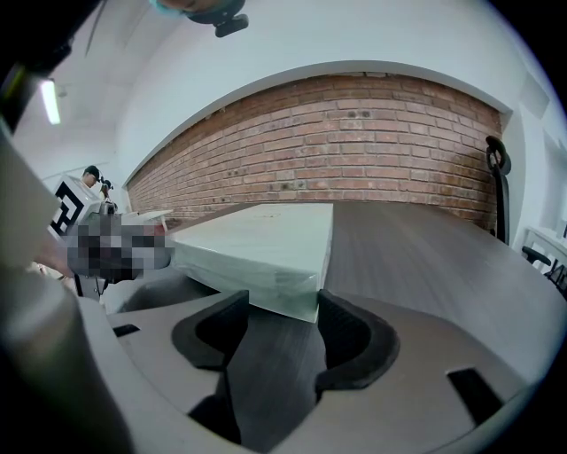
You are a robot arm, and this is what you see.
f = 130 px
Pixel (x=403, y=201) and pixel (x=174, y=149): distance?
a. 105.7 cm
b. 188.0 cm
b.
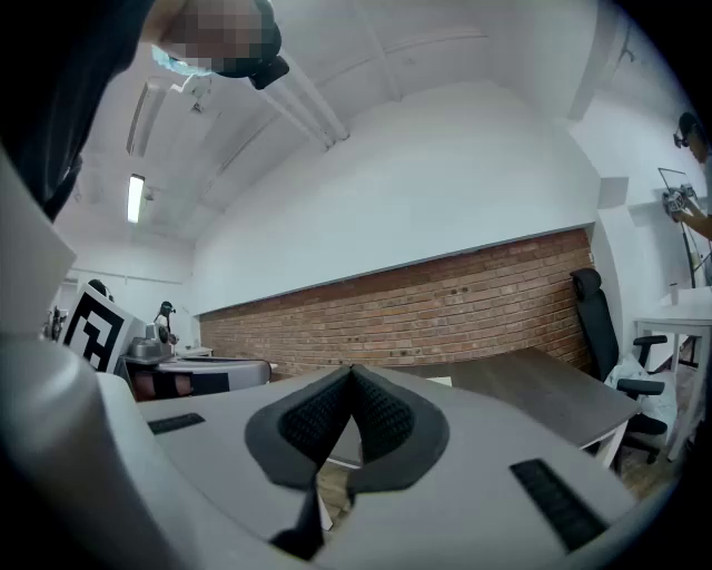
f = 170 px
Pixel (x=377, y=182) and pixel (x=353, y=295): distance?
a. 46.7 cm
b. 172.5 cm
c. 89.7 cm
c.
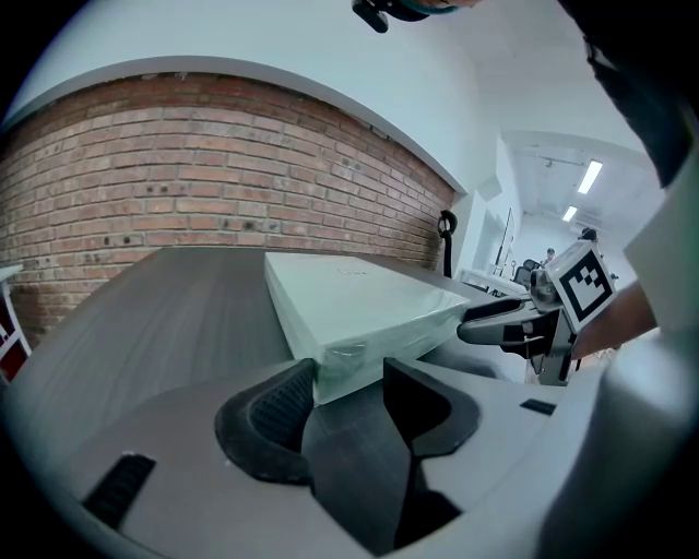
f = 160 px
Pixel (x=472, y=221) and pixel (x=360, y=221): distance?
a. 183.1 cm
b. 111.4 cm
b.
